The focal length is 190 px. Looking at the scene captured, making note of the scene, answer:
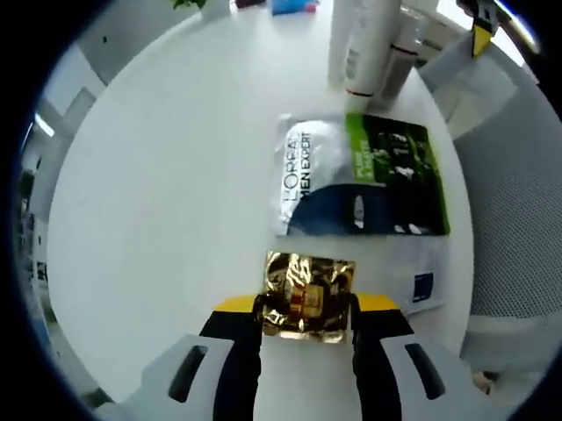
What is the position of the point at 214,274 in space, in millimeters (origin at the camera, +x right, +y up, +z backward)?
(-65, -45, -128)

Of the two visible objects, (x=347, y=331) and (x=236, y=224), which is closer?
(x=347, y=331)

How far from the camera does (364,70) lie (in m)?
0.10

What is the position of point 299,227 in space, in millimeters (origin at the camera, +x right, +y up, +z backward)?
(0, -8, -133)

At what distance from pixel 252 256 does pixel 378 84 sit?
0.17 metres

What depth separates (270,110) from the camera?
165 mm

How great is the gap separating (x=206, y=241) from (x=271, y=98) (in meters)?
0.16

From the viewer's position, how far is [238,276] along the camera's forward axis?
127mm

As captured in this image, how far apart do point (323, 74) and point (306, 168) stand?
14.7 cm

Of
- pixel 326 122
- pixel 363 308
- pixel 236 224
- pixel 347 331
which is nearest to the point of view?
pixel 363 308

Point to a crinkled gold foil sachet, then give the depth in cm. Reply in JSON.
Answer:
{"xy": [307, 279], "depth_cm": 11.8}

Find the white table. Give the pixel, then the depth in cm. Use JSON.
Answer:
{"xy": [167, 193], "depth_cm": 14.6}

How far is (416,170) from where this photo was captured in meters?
0.14

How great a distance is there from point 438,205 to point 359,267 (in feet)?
0.31

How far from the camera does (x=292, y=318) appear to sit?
0.365 ft

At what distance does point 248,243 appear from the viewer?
133 mm

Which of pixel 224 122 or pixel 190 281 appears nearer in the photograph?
pixel 190 281

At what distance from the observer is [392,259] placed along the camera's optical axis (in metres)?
0.13

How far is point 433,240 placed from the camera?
12.9 centimetres

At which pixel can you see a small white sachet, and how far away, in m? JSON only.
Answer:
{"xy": [423, 288], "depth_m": 0.119}
